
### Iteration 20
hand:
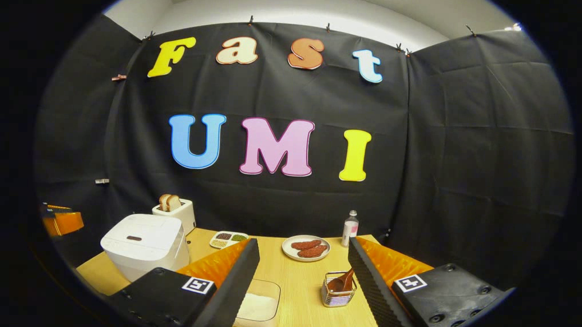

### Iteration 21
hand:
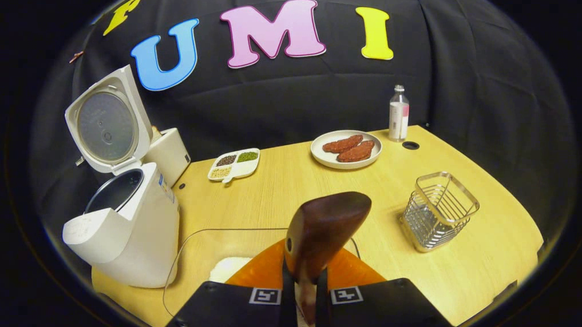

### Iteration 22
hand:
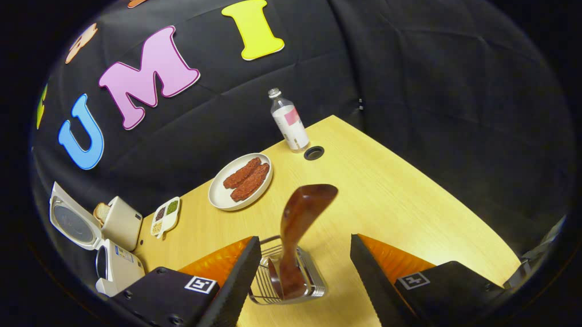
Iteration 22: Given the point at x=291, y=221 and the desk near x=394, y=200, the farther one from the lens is the desk near x=394, y=200.
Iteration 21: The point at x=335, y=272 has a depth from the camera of 0.085m.
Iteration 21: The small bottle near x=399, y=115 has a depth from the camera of 0.478m.
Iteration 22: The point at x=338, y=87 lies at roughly 0.754m from the camera.
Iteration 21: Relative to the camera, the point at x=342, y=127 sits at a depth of 0.753m.
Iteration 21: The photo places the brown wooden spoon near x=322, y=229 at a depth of 0.068m.
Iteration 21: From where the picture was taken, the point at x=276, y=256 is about 0.107m away.
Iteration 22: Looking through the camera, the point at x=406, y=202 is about 0.269m away.
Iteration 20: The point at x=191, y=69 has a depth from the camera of 0.788m.
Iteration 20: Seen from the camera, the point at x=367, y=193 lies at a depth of 1.017m.
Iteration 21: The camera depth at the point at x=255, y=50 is 0.530m.
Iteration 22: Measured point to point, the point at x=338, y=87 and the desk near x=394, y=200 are 0.664m apart.
